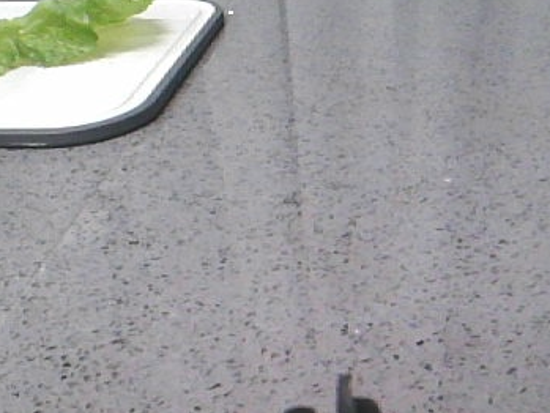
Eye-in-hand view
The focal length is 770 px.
Of the point at [538, 136] and the point at [213, 338], the one in front from the camera's view is the point at [213, 338].
Looking at the point at [342, 311] and the point at [516, 78], the camera sits closer to the point at [342, 311].
Straight-line distance, the point at [516, 78] to the point at [454, 68]: 3.7 cm.
The real-world distance between the point at [213, 338] and the point at [492, 401] is approximately 8.7 cm.
The point at [454, 68] has a depth from the camera of 44.2 cm.
The point at [492, 401] appears at a camera distance of 20.7 cm.
In camera coordinates, the point at [70, 33] has a depth of 47.4 cm.
The 3D distance between the point at [538, 136] and the point at [342, 311] comes to 15.9 cm.
